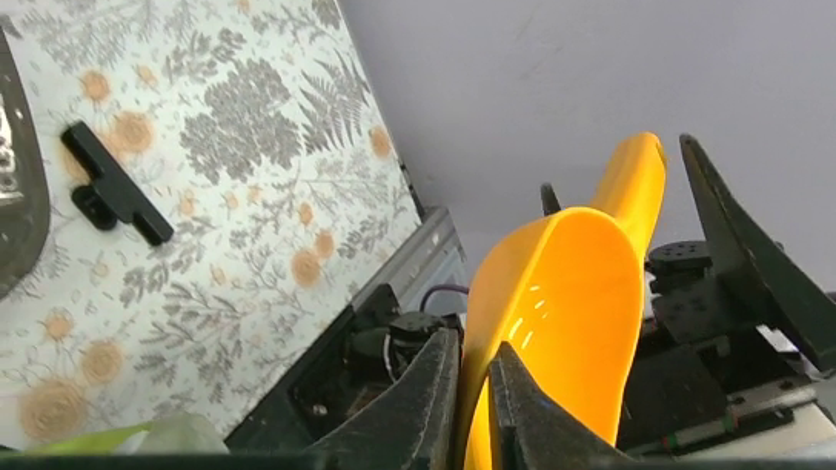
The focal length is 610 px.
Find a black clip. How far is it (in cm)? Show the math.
Position in the image: (111, 198)
Opposite edges: (84, 212), (128, 175)
Span in the image = sqrt((128 - 84)**2 + (212 - 175)**2) = 57 px
Physical span ~ 4.1 cm
Distance = focal length * physical span / span in the image = 610 * 4.1 / 57 = 43.9 cm
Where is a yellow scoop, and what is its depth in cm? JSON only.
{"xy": [558, 291], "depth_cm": 20.1}
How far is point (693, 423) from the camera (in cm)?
23.3
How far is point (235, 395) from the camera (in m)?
0.51
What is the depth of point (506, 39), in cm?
70.2
